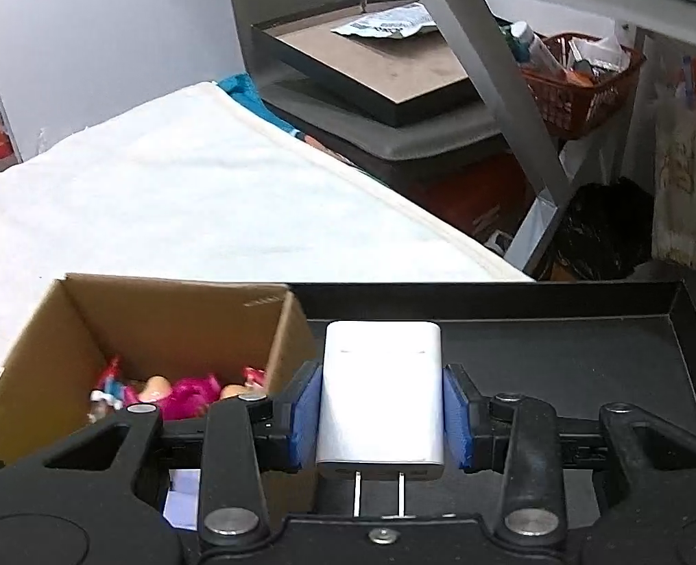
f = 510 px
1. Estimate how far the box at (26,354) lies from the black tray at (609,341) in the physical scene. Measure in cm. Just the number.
34.8
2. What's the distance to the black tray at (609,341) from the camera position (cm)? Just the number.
30.0
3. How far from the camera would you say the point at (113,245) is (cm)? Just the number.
44.7
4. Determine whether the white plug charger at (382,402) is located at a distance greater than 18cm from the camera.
Nope.
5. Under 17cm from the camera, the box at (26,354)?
Nope.
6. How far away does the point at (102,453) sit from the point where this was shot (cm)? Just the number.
8.1
